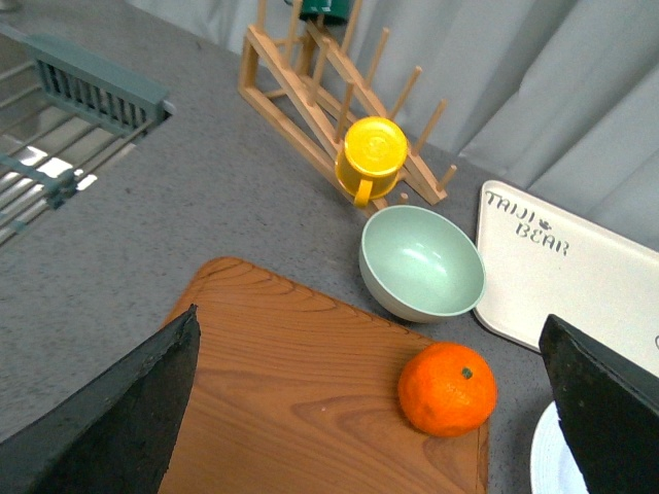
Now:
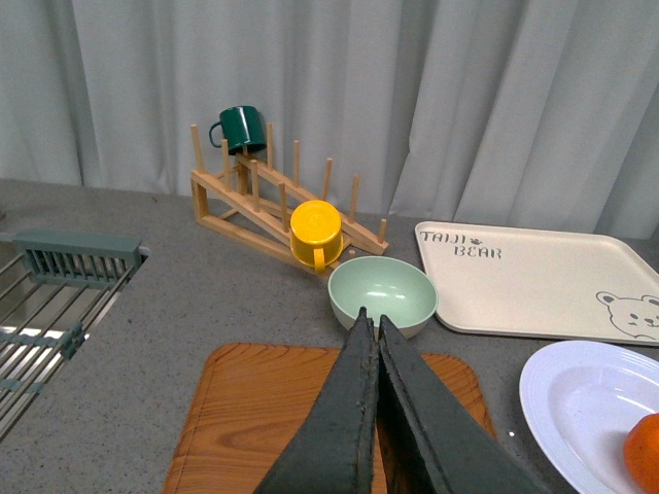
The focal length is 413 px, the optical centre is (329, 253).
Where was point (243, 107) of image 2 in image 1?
out of view
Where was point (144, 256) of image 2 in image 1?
[168, 114]
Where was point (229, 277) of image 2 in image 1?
[254, 173]
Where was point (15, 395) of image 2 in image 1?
out of view
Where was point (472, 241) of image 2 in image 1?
[540, 223]
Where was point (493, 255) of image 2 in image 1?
[558, 249]
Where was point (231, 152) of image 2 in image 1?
[302, 17]
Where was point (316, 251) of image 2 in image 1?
[364, 182]
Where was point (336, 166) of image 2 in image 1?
[423, 79]
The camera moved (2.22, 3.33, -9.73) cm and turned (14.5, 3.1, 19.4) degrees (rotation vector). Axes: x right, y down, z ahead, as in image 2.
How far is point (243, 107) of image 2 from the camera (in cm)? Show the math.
In image 1: out of view, so can't triangulate
Depth ≈ 69.1 cm
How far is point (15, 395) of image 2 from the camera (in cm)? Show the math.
In image 1: out of view, so can't triangulate
Depth ≈ 44.1 cm
